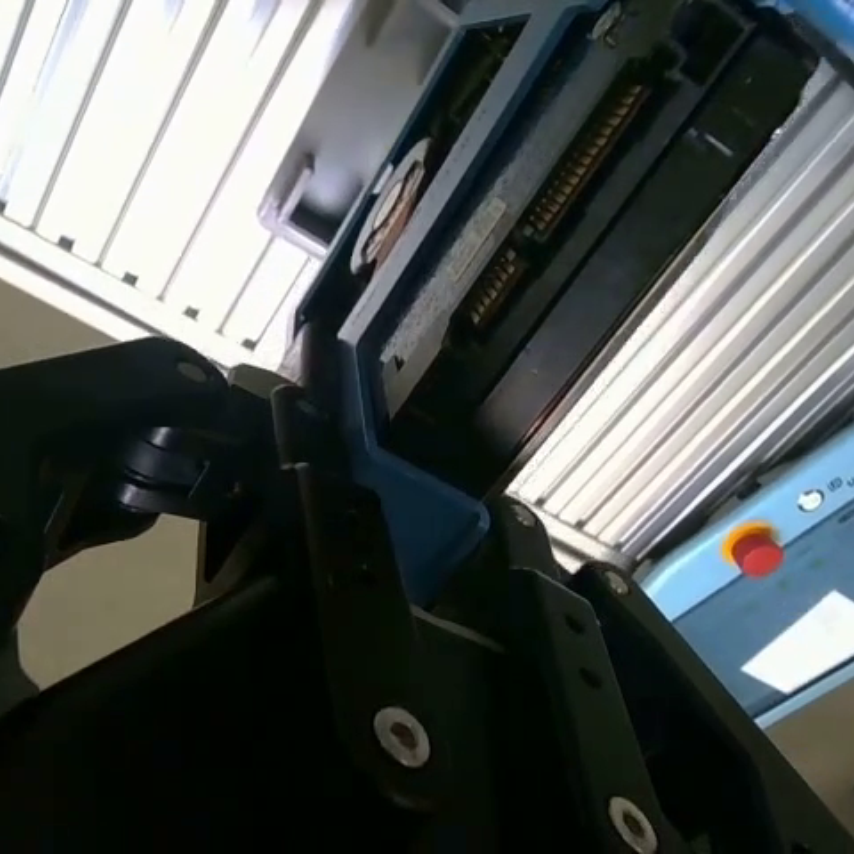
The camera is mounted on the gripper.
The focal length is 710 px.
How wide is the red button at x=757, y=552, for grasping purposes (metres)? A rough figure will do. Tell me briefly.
Measured across, the red button at x=757, y=552 comes to 0.03 m.
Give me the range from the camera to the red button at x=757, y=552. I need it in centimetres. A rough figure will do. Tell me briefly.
The z-distance from the camera to the red button at x=757, y=552 is 47 cm.
